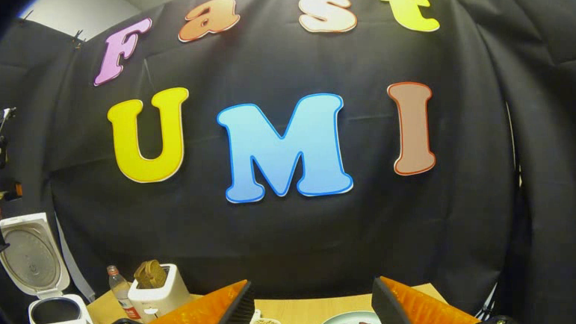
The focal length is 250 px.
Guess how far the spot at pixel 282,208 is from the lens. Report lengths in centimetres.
60 centimetres

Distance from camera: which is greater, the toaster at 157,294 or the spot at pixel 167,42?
The spot at pixel 167,42

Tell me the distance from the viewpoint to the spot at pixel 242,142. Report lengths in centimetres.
62 centimetres

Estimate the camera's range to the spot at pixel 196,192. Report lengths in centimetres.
62 centimetres

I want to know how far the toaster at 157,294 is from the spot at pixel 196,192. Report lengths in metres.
0.32 metres

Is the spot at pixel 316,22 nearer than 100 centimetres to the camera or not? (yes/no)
Yes

